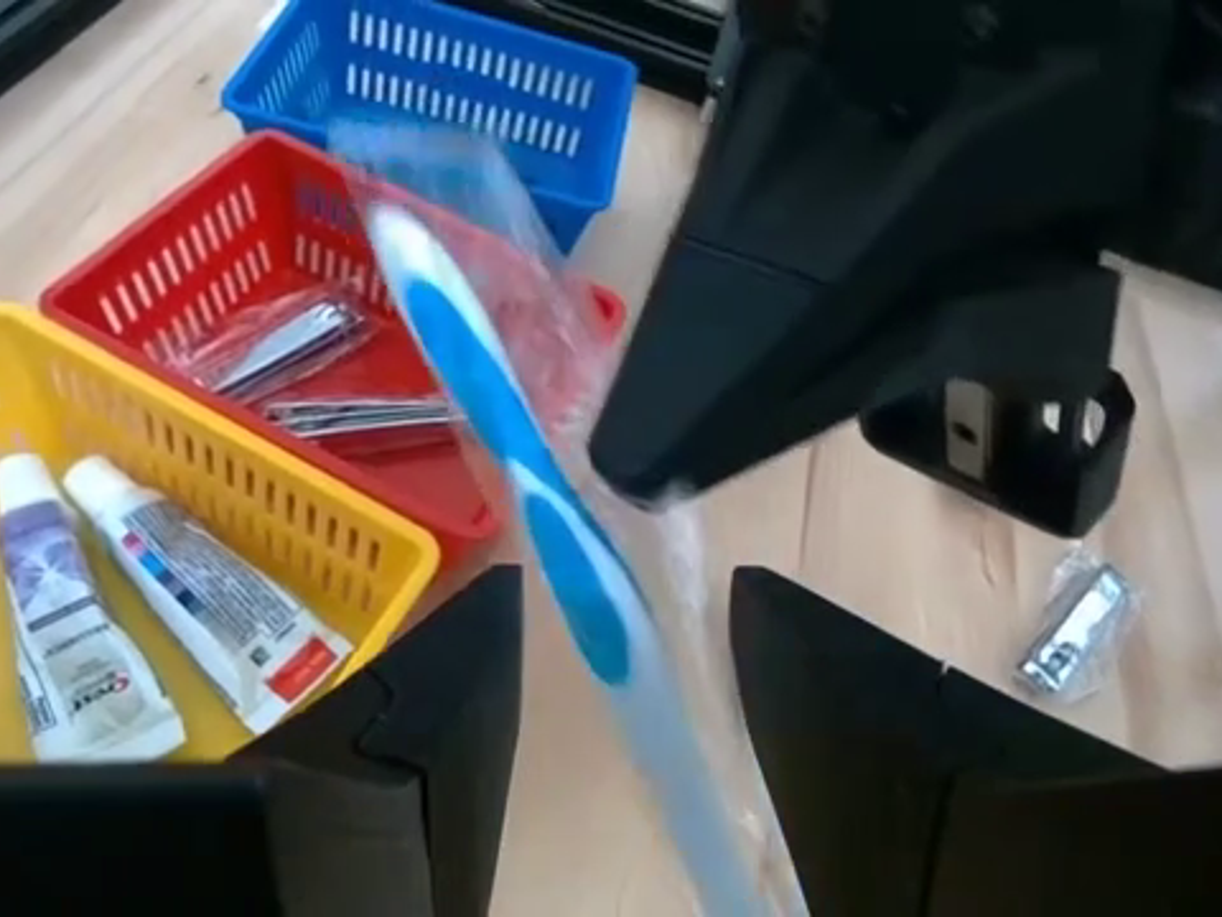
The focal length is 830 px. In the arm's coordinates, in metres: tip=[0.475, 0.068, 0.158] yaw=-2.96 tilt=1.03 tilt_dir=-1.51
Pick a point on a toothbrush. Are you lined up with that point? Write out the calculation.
Toothbrush: pixel (604, 610)
Where the gripper would land if lowered vertically: (631, 612)
Offset right in the image ≈ -0.003 m
Offset up in the image ≈ 0.001 m
Image right, in the arm's axes = (cos(yaw), sin(yaw)) = (cos(-2.96), sin(-2.96)) = (-0.984, -0.181)
Image up, in the arm's axes = (-sin(yaw), cos(yaw)) = (0.181, -0.984)
Move = offset right * image right + offset up * image up = -0.003 * (-0.984, -0.181) + 0.001 * (0.181, -0.984) = (0.003, 0.000) m
Target = tip + move = (0.475, 0.068) + (0.003, 0.000) = (0.478, 0.068) m
Distance to move = sqrt(0.003^2 + 0.000^2) = 0.003 m
Lined up (within 0.02 m)? 0.003 < 0.02, so yes
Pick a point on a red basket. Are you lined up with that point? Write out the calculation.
Red basket: pixel (248, 238)
Where the gripper would land if lowered vertically: (631, 612)
Offset right in the image ≈ -0.107 m
Offset up in the image ≈ 0.206 m
Image right, in the arm's axes = (cos(yaw), sin(yaw)) = (cos(-2.96), sin(-2.96)) = (-0.984, -0.181)
Image up, in the arm's axes = (-sin(yaw), cos(yaw)) = (0.181, -0.984)
Move = offset right * image right + offset up * image up = -0.107 * (-0.984, -0.181) + 0.206 * (0.181, -0.984) = (0.143, -0.183) m
Target = tip + move = (0.475, 0.068) + (0.143, -0.183) = (0.618, -0.115) m
Distance to move = sqrt(0.143^2 + (-0.183)^2) = 0.232 m
Lined up (within 0.02 m)? 0.232 >= 0.02, so no
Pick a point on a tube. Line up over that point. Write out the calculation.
Tube: pixel (258, 640)
Where the gripper would land if lowered vertically: (631, 612)
Offset right in the image ≈ -0.072 m
Offset up in the image ≈ 0.058 m (measured in the arm's xy plane; from this camera angle, the point appears below the landing spot)
Image right, in the arm's axes = (cos(yaw), sin(yaw)) = (cos(-2.96), sin(-2.96)) = (-0.984, -0.181)
Image up, in the arm's axes = (-sin(yaw), cos(yaw)) = (0.181, -0.984)
Move = offset right * image right + offset up * image up = -0.072 * (-0.984, -0.181) + 0.058 * (0.181, -0.984) = (0.081, -0.044) m
Target = tip + move = (0.475, 0.068) + (0.081, -0.044) = (0.556, 0.024) m
Distance to move = sqrt(0.081^2 + (-0.044)^2) = 0.092 m
Lined up before the move (within 0.02 m)? 0.092 >= 0.02, so no
